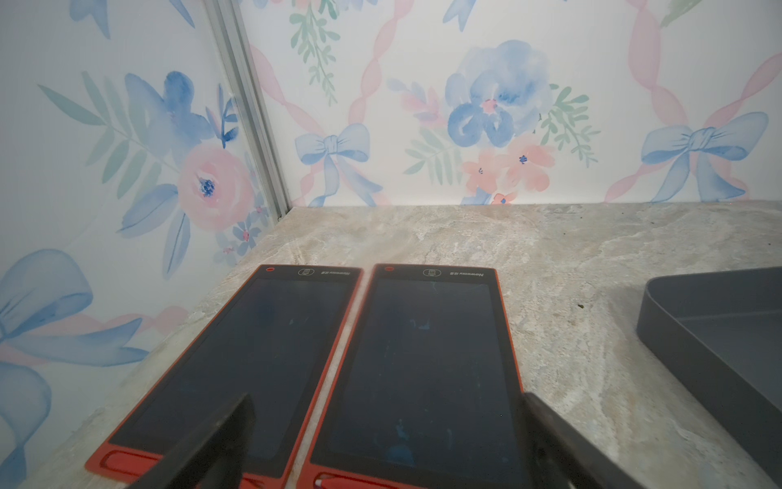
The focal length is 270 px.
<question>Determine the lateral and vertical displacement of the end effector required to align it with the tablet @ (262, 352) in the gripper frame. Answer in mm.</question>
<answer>Shift 114 mm to the left and 105 mm down.</answer>
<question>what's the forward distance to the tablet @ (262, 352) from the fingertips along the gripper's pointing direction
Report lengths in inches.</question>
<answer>Something like 4.9 in.</answer>
